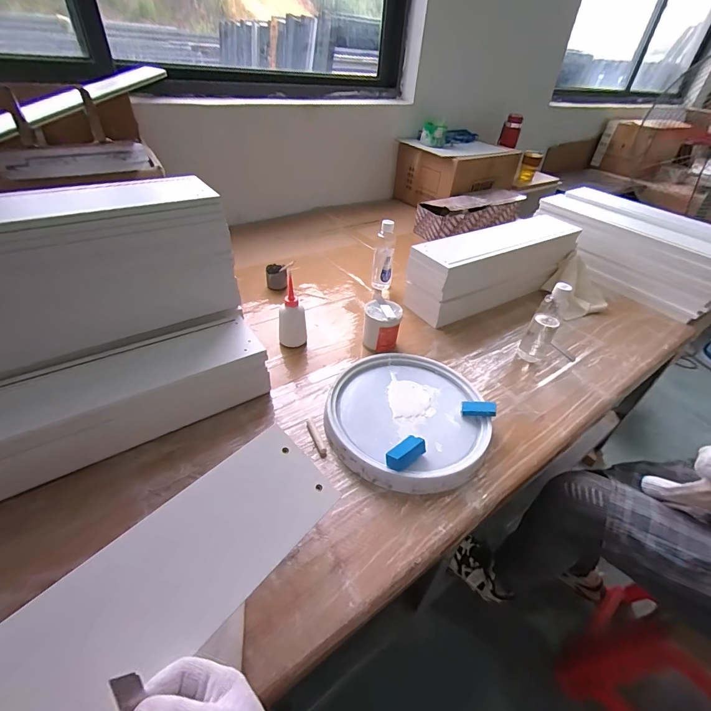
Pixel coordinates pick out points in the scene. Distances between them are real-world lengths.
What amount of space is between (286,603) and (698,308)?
1260 mm

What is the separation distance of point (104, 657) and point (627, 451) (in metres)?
2.247

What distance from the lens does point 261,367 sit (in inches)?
25.94

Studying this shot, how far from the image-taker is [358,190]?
1688mm

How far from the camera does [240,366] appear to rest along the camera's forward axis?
632 mm

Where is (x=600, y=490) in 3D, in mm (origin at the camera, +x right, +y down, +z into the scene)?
(456, 251, 681)

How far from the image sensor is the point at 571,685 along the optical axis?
980 mm

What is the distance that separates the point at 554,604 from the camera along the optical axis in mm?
1332

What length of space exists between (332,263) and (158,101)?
27.23 inches

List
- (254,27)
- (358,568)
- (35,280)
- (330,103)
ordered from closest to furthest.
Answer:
(358,568) → (35,280) → (330,103) → (254,27)

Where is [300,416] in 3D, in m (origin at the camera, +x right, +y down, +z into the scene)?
(-0.100, 0.111, 0.665)

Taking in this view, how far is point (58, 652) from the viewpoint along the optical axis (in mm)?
318

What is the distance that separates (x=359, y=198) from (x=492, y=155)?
590 millimetres

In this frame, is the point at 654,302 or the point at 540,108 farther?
the point at 540,108

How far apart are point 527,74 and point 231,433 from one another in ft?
7.052

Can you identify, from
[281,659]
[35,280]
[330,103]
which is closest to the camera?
[281,659]

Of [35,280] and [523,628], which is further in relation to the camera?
[523,628]

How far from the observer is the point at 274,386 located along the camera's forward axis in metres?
0.746

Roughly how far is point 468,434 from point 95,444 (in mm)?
597

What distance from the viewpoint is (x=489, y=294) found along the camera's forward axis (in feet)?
3.301

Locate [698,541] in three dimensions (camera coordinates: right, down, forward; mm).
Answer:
(566, 308, 604)

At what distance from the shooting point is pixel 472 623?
106.7cm

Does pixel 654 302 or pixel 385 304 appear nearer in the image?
pixel 385 304
